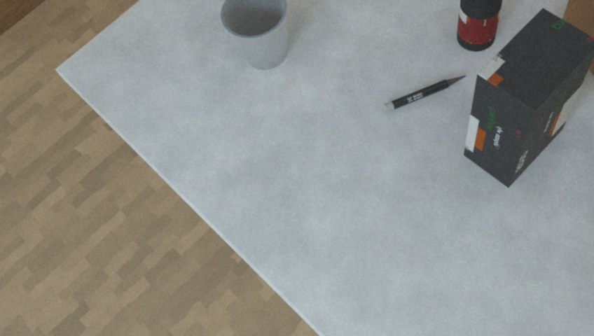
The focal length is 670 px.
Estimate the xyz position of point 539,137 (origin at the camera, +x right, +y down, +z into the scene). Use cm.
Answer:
(24.5, -3.1, 67.5)

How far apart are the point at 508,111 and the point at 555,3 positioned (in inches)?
11.36

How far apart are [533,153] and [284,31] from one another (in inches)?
12.46

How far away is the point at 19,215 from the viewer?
188.3cm

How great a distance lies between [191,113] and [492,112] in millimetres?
375

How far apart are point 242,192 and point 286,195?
52mm

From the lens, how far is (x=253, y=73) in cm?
84.6

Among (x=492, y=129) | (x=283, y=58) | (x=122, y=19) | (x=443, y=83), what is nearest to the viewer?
(x=492, y=129)

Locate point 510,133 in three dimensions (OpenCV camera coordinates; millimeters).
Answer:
(205, -33, 639)

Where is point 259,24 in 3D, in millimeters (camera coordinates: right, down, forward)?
(-48, -183, 851)

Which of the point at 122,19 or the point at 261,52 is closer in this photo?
the point at 261,52

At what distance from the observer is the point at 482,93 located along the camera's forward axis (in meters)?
0.63

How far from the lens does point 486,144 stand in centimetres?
69.4

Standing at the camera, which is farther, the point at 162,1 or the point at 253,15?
the point at 162,1

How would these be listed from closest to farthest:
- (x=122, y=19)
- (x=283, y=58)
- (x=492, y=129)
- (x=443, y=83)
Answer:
1. (x=492, y=129)
2. (x=443, y=83)
3. (x=283, y=58)
4. (x=122, y=19)

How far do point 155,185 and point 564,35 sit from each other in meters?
1.42

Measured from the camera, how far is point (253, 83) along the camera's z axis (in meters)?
0.84

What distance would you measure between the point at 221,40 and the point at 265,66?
0.08m

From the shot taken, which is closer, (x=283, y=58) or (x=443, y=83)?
(x=443, y=83)

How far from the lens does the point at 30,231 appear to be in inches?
73.07

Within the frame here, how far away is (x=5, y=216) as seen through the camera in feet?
6.20

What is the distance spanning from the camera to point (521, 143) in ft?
2.10

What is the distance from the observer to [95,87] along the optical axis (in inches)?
34.40
